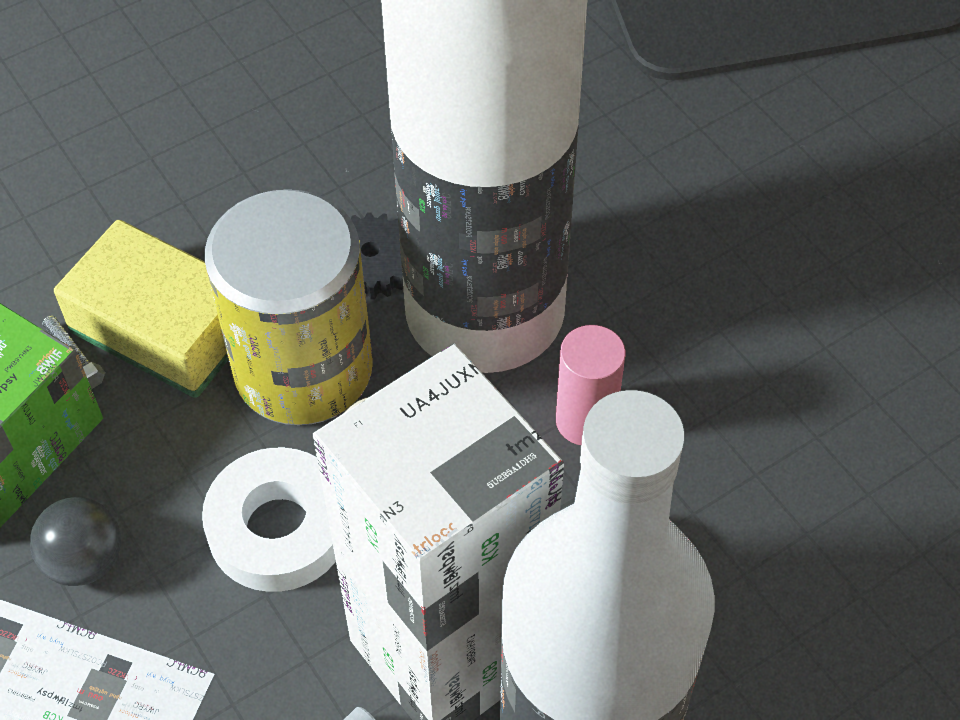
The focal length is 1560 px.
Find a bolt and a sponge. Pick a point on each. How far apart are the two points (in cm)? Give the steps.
Bolt: at (90, 368), depth ≈ 82.3 cm
Sponge: at (146, 307), depth ≈ 81.2 cm
Difference across the image ≈ 4.5 cm
Depth difference = 82.3 - 81.2 = 1.1 cm
Distance = √(difference across the image² + depth difference²) = √(4.5² + 1.1²) = 4.6 cm
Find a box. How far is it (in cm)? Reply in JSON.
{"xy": [433, 528], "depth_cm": 56.5}
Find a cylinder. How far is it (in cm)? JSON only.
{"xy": [586, 376], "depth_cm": 75.7}
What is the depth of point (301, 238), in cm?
74.7
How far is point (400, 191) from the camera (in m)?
0.751
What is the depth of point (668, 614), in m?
0.529
